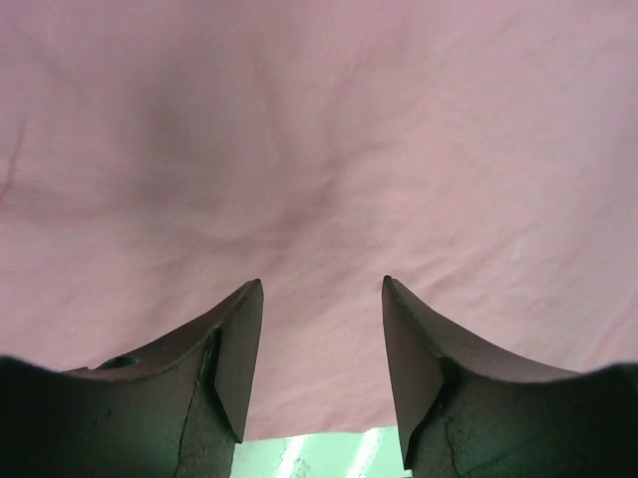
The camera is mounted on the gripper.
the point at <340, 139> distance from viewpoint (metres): 0.203
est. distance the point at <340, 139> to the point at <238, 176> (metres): 0.057
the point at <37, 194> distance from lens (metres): 0.152
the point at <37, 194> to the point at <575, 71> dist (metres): 0.324
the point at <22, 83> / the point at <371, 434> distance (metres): 0.280
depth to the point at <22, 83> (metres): 0.141
